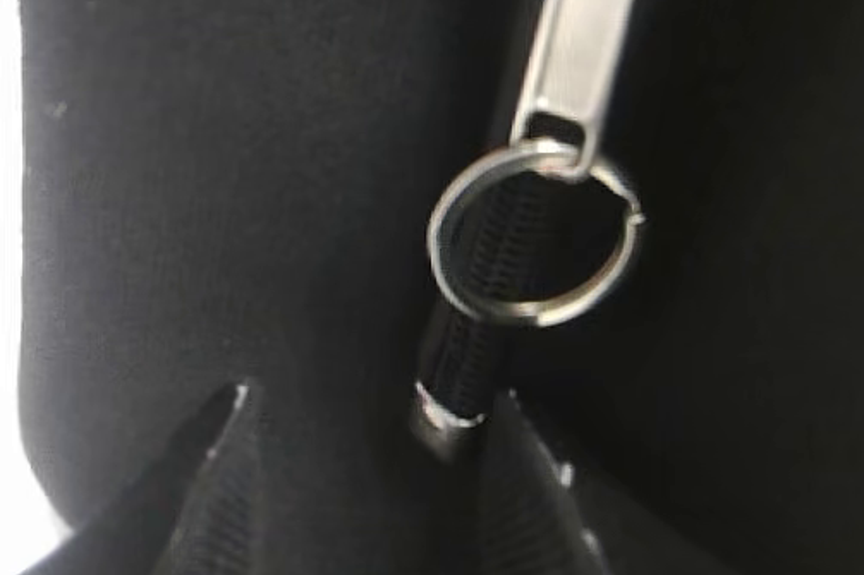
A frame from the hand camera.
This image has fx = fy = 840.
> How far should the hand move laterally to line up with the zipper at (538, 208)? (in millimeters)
19 millimeters right
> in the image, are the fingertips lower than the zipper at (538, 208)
yes
